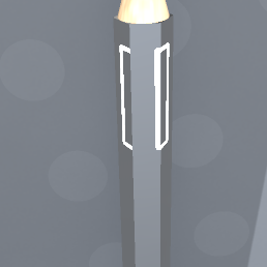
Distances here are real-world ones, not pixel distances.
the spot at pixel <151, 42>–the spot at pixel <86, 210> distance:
5 cm
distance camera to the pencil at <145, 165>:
11 cm
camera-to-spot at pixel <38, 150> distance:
12 cm
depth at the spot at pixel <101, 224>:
13 cm
